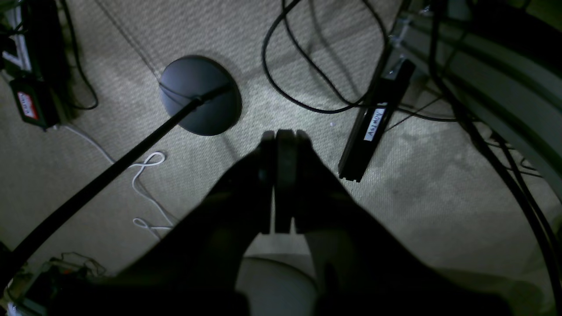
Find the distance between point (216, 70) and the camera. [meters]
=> From the lens, point (216, 70) is about 0.869 m away.
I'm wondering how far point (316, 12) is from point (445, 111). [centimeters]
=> The distance separating point (445, 111) and point (316, 12) is roughly 54.4 cm.
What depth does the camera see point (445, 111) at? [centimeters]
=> Point (445, 111) sits 82.0 cm from the camera.
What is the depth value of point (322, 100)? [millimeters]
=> The camera sees point (322, 100) at a depth of 873 mm.
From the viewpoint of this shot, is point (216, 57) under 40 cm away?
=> no
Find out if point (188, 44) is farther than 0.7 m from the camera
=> yes
